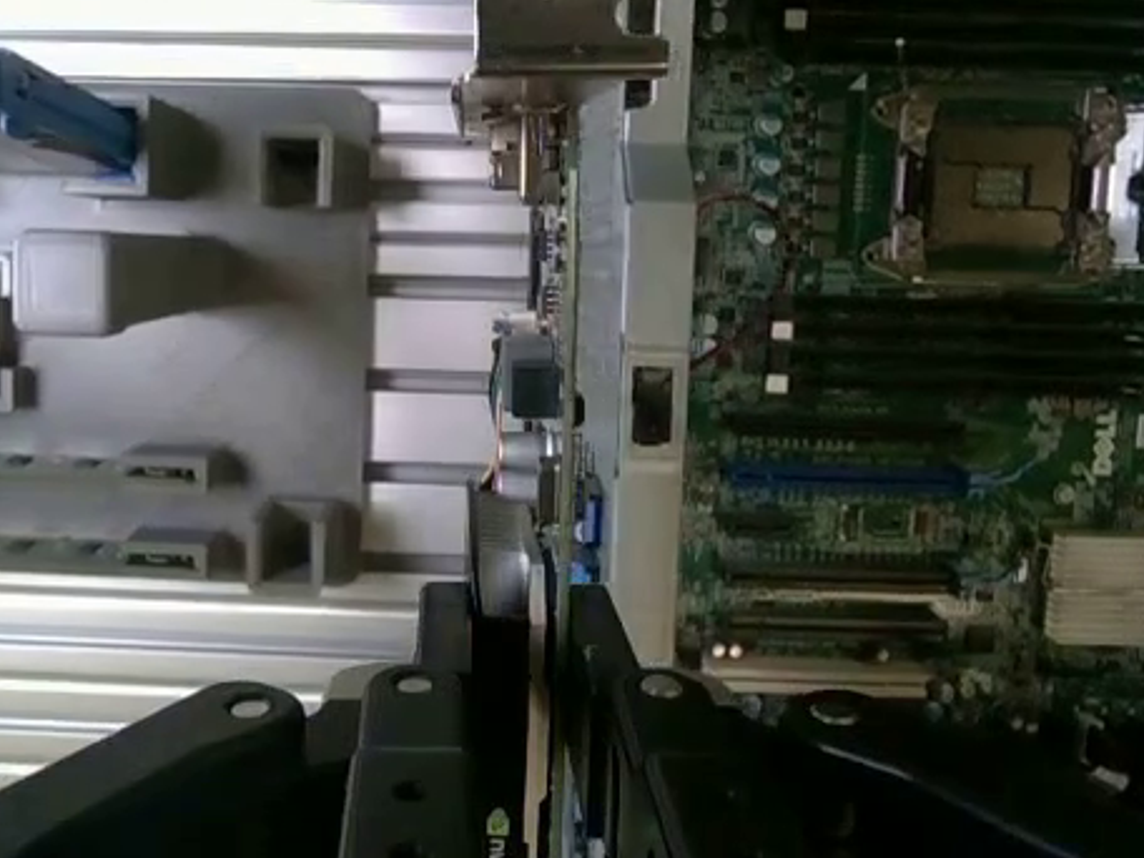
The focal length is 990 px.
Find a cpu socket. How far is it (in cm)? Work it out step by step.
Location: (1002, 176)
Opposite edges: (895, 179), (1111, 190)
Span in pixels = √((1111 − 895)² + (190 − 179)²) = 216 px
Actual span ≈ 8.0 cm
Depth = focal length × actual span ÷ span in pixels = 990 × 8.0 ÷ 216 = 36.7 cm
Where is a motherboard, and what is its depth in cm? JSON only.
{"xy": [969, 405], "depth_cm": 38.7}
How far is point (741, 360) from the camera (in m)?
0.390
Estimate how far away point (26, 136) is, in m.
0.288
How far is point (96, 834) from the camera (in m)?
0.085
